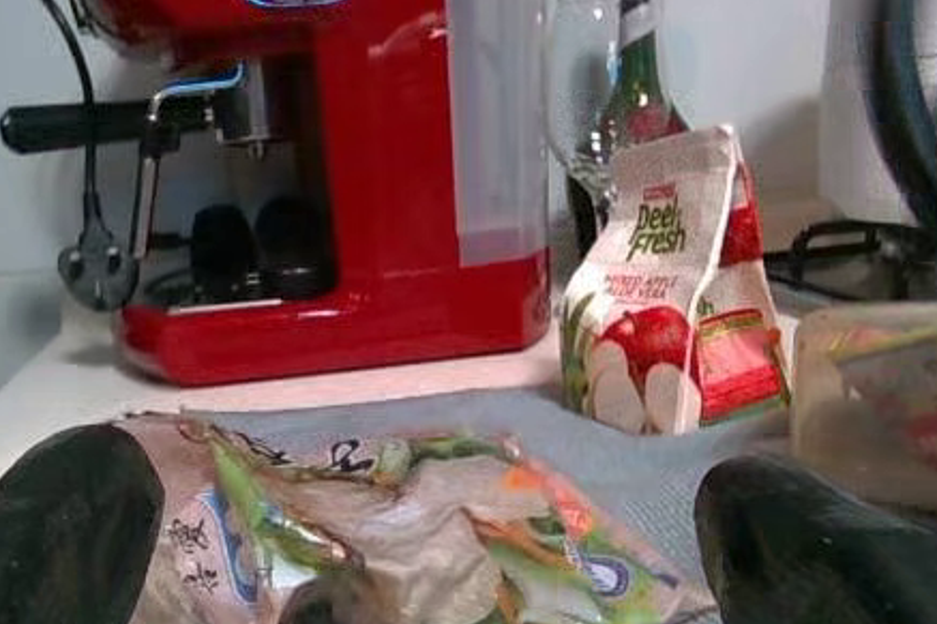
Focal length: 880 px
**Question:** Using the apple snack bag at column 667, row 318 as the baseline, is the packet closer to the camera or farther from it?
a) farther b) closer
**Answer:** b)

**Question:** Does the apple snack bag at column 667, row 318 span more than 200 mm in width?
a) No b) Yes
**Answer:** a)

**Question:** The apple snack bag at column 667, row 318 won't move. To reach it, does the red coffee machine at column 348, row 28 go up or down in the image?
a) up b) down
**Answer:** b)

